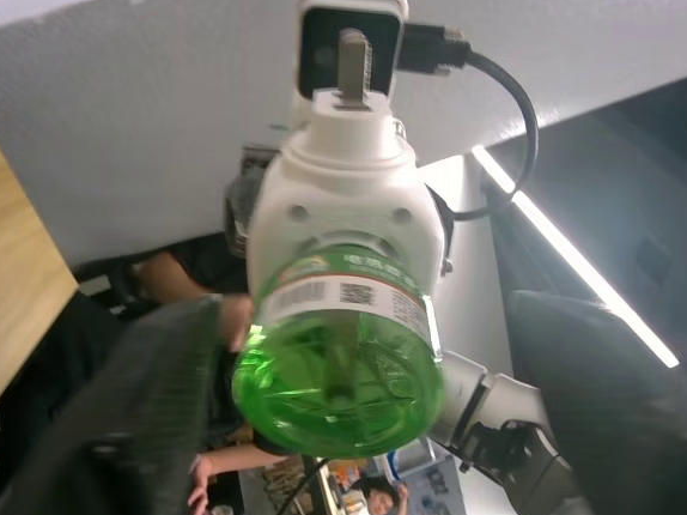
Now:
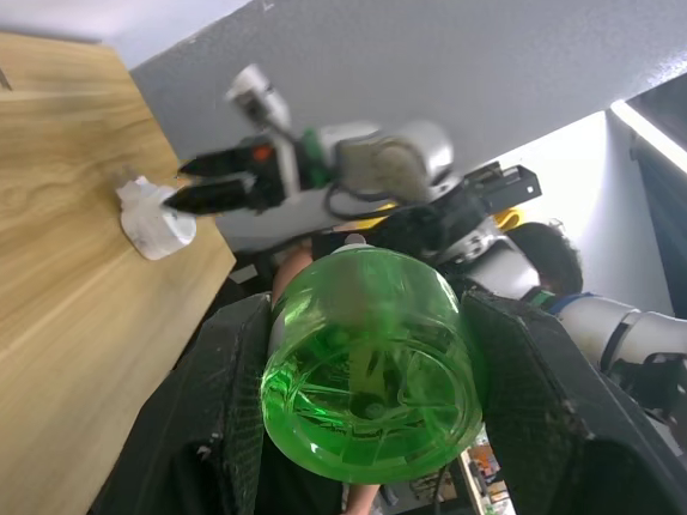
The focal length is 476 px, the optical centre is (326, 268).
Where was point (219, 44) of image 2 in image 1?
[74, 31]
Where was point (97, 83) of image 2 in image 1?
out of view
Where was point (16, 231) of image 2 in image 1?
out of view
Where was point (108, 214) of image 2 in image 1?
out of view
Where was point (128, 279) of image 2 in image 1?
out of view
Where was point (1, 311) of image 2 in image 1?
out of view
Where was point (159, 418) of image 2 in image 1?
on the gripper
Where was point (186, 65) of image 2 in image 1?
[29, 47]
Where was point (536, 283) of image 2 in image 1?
hidden
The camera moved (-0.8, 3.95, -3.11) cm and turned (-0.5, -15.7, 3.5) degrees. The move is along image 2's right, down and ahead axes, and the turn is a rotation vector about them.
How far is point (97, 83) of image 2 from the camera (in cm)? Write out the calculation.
Same point in image 1: out of view, so can't triangulate
Estimated depth ≈ 49.7 cm
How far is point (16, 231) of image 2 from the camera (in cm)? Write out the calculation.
Same point in image 1: out of view, so can't triangulate
Estimated depth ≈ 31.5 cm
